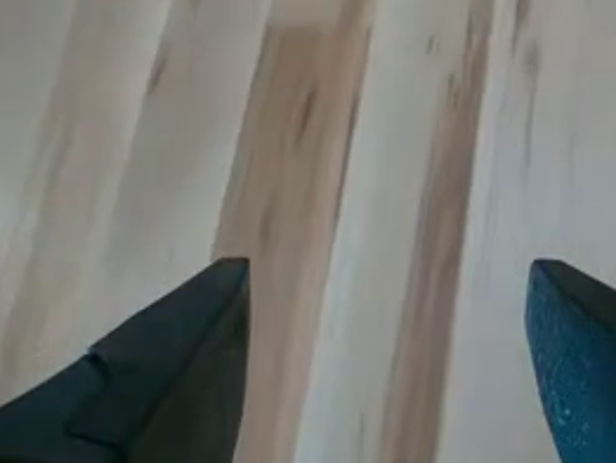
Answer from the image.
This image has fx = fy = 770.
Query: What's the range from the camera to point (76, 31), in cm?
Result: 32.5 cm
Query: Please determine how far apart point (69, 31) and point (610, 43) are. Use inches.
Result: 8.7 in
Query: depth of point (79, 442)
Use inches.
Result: 2.4 in
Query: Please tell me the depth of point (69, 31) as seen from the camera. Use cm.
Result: 32.6 cm
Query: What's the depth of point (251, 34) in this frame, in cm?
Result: 30.3 cm
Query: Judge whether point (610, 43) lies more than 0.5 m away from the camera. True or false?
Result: False
